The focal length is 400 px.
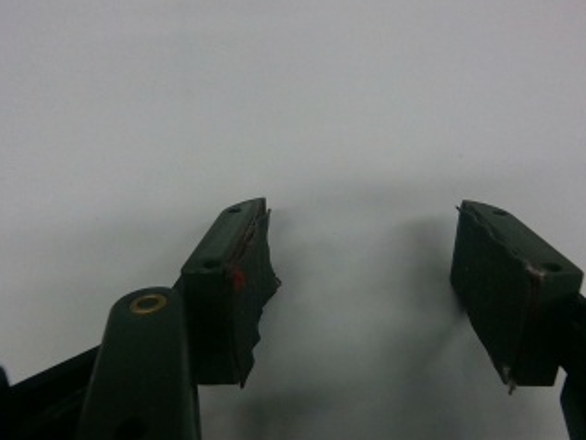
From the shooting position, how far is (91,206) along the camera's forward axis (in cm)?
12.4

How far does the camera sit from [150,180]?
5.02 inches

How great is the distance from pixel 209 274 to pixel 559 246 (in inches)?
3.76

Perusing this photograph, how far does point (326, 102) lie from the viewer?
13.9 centimetres

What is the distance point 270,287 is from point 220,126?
61 millimetres

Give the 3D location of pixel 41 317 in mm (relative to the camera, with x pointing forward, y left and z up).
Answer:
(108, 64, -25)

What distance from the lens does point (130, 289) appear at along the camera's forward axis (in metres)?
0.110

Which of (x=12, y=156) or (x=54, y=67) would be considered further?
(x=54, y=67)

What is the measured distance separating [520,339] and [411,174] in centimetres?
6.7

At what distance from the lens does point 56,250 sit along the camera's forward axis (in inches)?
4.63

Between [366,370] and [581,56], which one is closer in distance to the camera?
[366,370]

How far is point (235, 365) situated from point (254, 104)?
9.5 cm

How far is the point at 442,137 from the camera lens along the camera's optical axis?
5.02 inches

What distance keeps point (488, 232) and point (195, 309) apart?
5.6cm

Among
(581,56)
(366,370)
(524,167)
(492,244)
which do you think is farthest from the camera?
(581,56)

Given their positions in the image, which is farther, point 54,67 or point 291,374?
point 54,67

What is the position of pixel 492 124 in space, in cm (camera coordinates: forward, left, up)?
(12.9, -6.7, 3.2)

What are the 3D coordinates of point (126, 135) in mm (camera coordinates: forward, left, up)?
(137, 55, 28)

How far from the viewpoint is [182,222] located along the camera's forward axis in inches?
4.69

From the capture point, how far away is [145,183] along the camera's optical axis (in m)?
0.127

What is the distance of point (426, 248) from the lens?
4.29 inches

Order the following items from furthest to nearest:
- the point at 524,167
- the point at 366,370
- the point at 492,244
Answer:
the point at 524,167 → the point at 366,370 → the point at 492,244

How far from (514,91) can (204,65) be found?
0.371 feet
